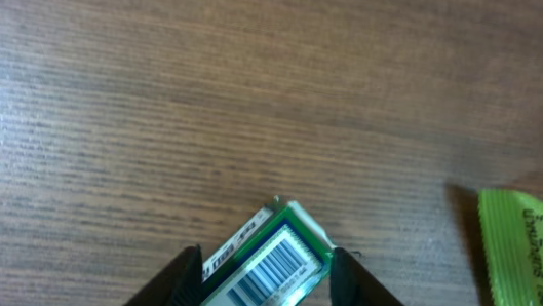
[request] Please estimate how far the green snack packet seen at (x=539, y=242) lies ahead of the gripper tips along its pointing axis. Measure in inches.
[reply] The fingertips would come level with the green snack packet seen at (x=539, y=242) after a forward move of 1.0 inches.
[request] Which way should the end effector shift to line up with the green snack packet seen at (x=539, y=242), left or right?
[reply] The side of the gripper that the green snack packet seen at (x=539, y=242) is on is the right.
